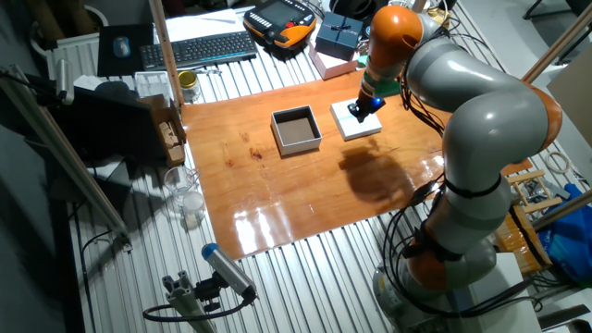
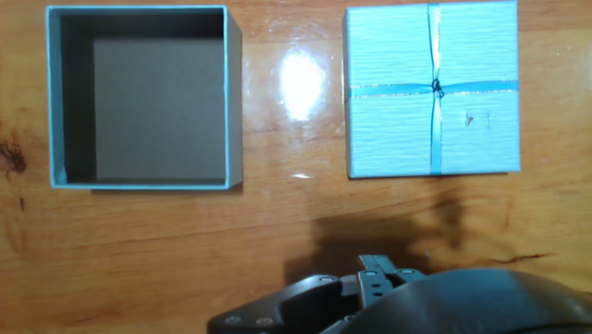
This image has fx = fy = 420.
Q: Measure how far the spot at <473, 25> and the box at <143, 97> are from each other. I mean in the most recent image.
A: 31.4 centimetres.
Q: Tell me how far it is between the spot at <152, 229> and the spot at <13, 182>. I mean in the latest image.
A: 14.5 centimetres.
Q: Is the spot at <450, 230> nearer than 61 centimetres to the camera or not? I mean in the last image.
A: Yes.
